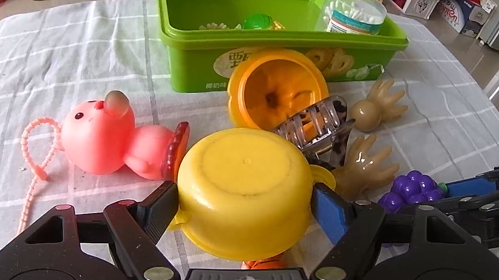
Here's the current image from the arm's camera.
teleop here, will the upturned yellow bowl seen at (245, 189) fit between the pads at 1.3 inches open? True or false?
False
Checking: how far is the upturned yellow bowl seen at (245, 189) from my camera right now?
About 12.4 centimetres
